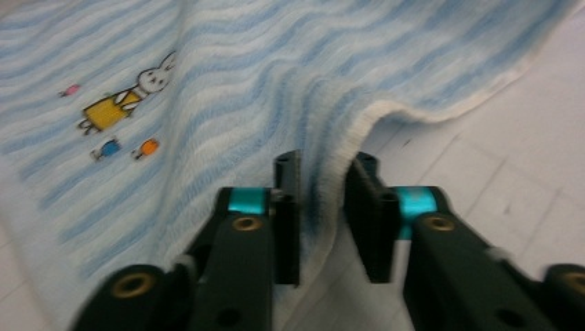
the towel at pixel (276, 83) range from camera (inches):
5.0
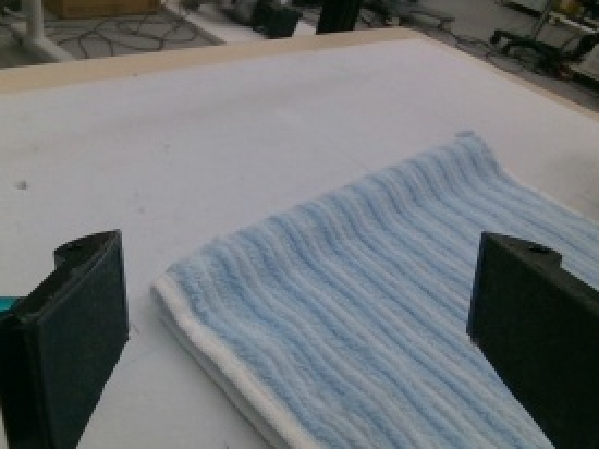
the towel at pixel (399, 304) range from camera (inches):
8.8
